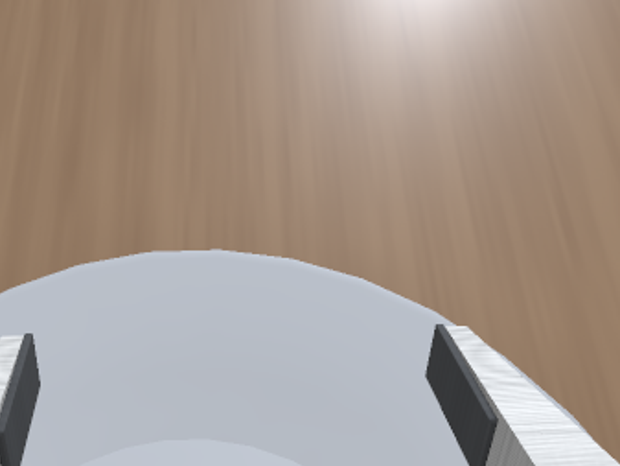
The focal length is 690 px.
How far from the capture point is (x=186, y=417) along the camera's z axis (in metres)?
0.201

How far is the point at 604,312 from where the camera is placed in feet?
0.777

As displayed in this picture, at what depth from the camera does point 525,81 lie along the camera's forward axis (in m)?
0.285

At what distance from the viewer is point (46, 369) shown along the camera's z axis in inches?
7.73

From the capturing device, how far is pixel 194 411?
7.94 inches
